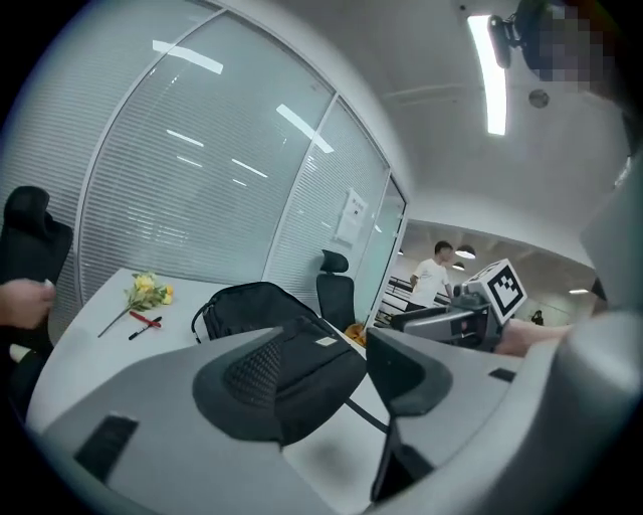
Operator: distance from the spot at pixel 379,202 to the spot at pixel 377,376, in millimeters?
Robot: About 1902 mm, straight-line.
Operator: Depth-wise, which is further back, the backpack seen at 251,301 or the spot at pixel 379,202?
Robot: The farther one is the spot at pixel 379,202.
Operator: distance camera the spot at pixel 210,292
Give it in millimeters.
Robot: Roughly 625 mm.
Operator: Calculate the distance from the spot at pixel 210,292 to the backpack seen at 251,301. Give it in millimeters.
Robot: 374 mm
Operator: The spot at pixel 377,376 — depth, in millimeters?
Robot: It's 74 mm away.
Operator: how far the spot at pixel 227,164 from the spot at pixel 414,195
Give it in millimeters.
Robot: Best guess: 2848 mm.
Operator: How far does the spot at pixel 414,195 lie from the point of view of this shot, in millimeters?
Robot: Roughly 2394 mm.
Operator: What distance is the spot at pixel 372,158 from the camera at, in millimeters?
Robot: Its depth is about 1438 mm.
